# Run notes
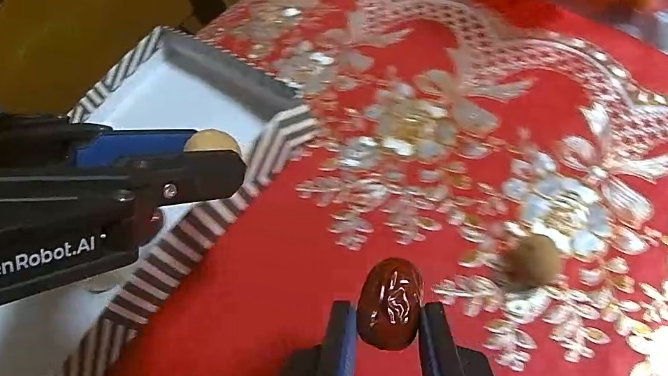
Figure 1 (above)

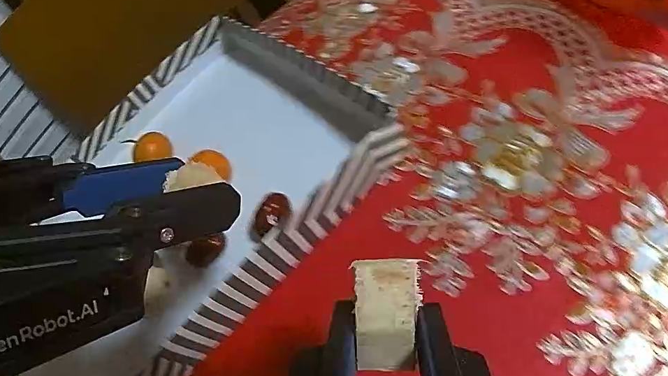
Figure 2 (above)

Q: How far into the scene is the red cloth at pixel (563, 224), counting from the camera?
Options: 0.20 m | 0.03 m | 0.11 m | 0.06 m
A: 0.20 m
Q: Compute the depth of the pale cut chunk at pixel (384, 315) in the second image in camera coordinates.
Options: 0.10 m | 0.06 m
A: 0.10 m
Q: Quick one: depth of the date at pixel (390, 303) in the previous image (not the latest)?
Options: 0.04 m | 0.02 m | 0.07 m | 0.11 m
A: 0.11 m
